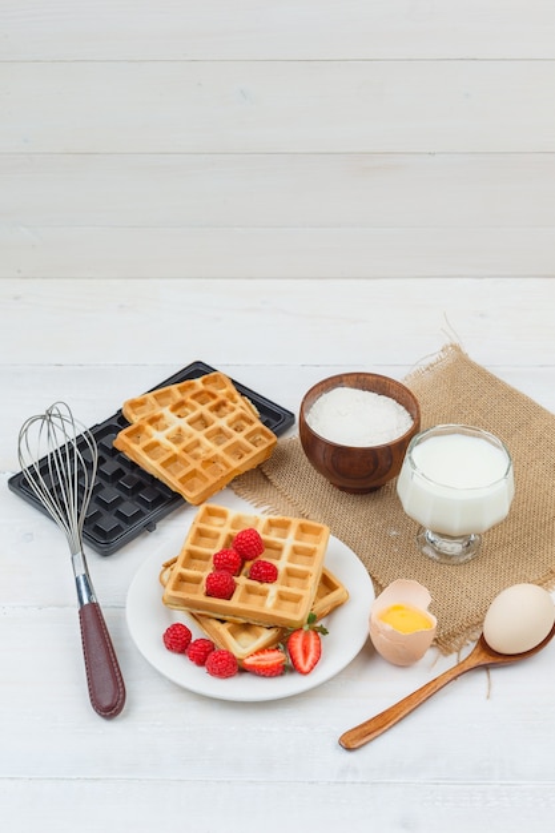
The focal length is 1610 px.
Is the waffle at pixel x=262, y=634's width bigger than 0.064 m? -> Yes.
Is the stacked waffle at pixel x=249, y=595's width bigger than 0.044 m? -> Yes.
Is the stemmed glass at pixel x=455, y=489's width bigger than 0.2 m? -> No.
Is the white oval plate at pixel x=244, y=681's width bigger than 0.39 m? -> No.
